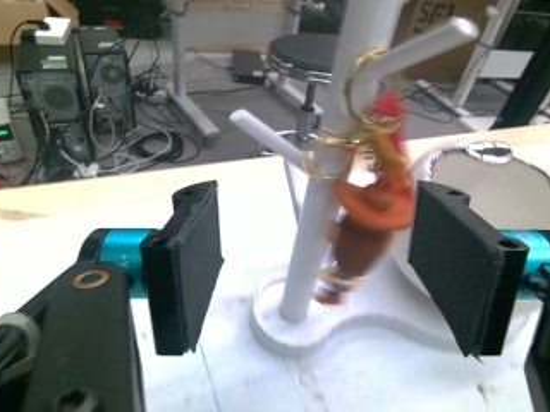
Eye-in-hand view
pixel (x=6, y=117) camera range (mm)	1348
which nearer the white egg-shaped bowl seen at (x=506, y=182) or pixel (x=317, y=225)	pixel (x=317, y=225)
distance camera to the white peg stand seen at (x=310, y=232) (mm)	207
